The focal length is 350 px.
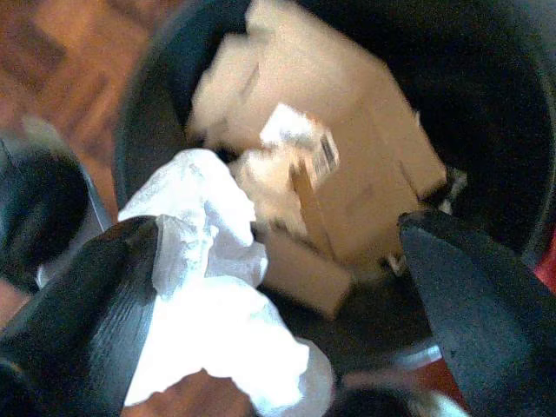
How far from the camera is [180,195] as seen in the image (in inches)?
4.57

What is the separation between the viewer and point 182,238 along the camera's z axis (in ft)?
0.31

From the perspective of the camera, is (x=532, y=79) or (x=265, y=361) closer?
(x=265, y=361)

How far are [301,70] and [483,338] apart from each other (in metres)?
0.30

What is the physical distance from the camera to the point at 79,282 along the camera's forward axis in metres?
0.07

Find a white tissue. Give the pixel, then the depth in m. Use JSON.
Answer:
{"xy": [221, 327], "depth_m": 0.100}

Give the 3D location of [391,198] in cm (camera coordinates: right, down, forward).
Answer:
(10.1, -0.6, 31.2)

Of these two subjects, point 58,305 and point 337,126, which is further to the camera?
point 337,126

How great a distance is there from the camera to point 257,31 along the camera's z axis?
11.49 inches

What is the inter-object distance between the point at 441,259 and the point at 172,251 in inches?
2.61

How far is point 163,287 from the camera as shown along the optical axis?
90 millimetres

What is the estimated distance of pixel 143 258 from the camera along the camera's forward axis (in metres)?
0.08

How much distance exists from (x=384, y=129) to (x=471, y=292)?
0.882ft

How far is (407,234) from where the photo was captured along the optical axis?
0.311 ft

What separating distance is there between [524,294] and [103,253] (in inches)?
3.16

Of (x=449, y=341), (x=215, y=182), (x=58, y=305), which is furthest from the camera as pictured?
(x=215, y=182)

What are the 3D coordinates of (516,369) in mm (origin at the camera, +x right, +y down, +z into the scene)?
(42, 29, 62)

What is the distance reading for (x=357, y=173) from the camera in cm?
34.2
